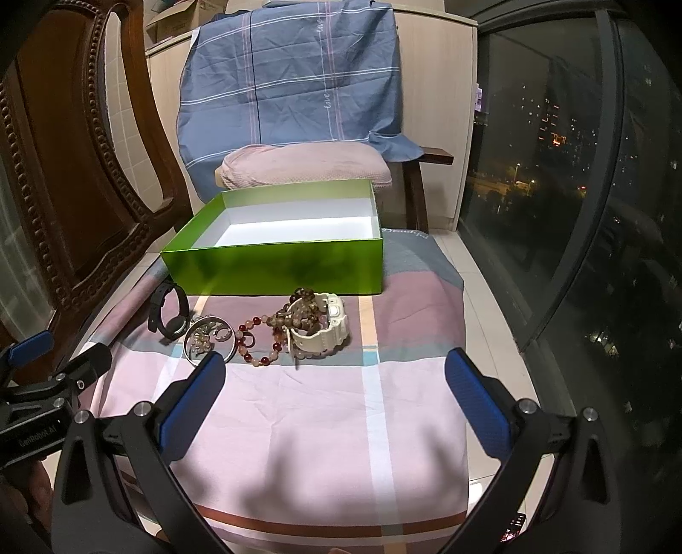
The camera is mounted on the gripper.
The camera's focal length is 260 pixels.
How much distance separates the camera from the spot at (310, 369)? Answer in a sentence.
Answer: From where the picture was taken, the spot at (310, 369) is about 22.7 centimetres away.
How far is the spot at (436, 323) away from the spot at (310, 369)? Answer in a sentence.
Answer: Measured in 3D, the distance from the spot at (436, 323) to the spot at (310, 369) is 13.5 centimetres.
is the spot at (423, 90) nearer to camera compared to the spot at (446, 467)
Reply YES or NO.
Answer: NO.
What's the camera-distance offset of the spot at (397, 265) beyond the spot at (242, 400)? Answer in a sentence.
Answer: The depth of the spot at (397, 265) minus the depth of the spot at (242, 400) comes out to 12.8 centimetres.
